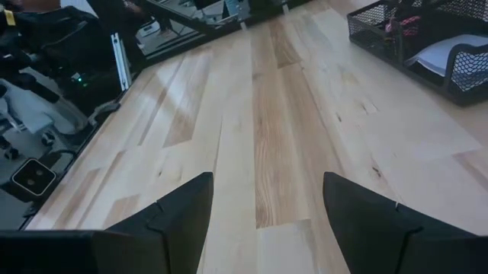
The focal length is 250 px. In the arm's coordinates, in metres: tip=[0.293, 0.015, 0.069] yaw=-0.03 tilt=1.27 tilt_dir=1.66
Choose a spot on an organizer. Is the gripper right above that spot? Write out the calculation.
Organizer: at (395, 27)
Spot straight below the gripper: (306, 266)
Offset right in the picture ≈ 0.142 m
Offset up in the picture ≈ 0.200 m
Picture right, in the arm's axes = (cos(yaw), sin(yaw)) = (cos(-0.03), sin(-0.03)) = (1.000, -0.030)
Picture up, in the arm's axes = (-sin(yaw), cos(yaw)) = (0.030, 1.000)
Move = offset right × picture right + offset up × picture up = 0.142 × (1.000, -0.030) + 0.200 × (0.030, 1.000) = (0.148, 0.196) m
Goal = tip + move = (0.293, 0.015) + (0.148, 0.196) = (0.441, 0.211) m
Length of the move = √(0.148² + 0.196²) = 0.246 m
Lined up (within 0.02 m)? 0.246 ≥ 0.02, so no
